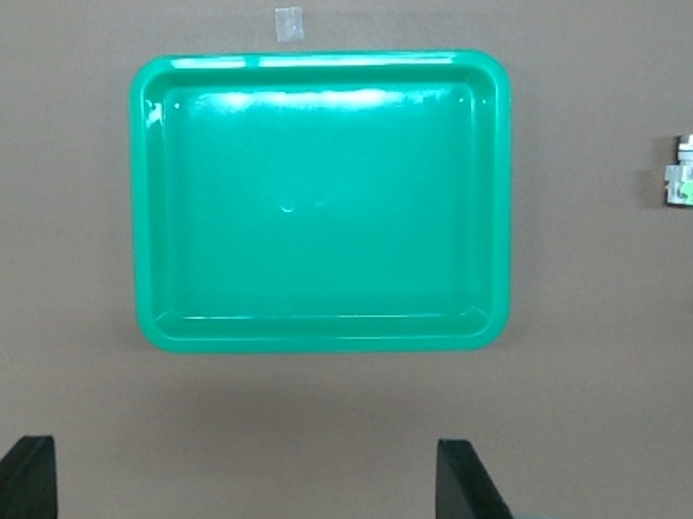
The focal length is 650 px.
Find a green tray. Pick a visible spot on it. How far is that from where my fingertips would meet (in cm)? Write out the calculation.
Where the fingertips would meet: at (248, 453), depth ≈ 16.4 cm
Green tray: at (323, 194), depth ≈ 59.8 cm
Ahead = object depth − fingertip depth = 59.8 − 16.4 = 43.4 cm
Right of the fingertips ≈ 4.2 cm
Down from the fingertips ≈ -7.6 cm
Distance = √(ahead² + right² + down²) = √(43.4² + 4.2² + (-7.6)²) = 44.3 cm
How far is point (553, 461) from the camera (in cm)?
61.5
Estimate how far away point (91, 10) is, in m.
0.589
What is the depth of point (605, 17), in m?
0.578
